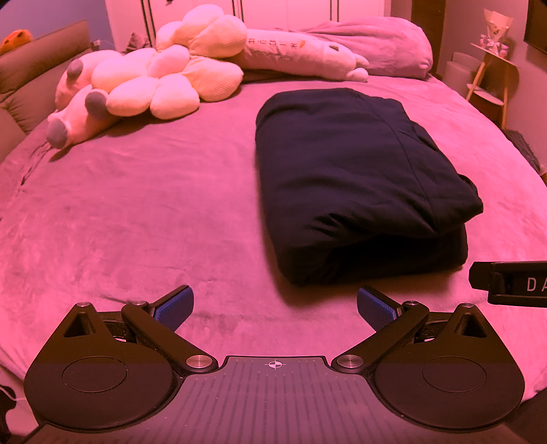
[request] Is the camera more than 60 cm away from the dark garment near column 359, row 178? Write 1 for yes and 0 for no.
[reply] 0
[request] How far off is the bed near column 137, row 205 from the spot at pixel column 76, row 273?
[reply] about 16.3 cm
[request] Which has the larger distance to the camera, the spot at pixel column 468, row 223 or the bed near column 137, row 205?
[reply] the bed near column 137, row 205
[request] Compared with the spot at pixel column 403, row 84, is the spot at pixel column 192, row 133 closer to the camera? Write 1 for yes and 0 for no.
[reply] 1
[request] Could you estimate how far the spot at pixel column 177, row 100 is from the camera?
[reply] about 60.9 cm
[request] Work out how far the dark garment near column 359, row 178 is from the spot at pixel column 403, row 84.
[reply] about 78.4 cm
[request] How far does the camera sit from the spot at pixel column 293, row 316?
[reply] about 25.7 cm
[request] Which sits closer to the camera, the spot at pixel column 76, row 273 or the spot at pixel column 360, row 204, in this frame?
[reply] the spot at pixel column 360, row 204
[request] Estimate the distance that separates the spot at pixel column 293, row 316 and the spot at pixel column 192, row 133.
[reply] about 49.5 cm
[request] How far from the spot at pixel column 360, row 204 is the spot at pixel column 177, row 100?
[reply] about 62.2 cm
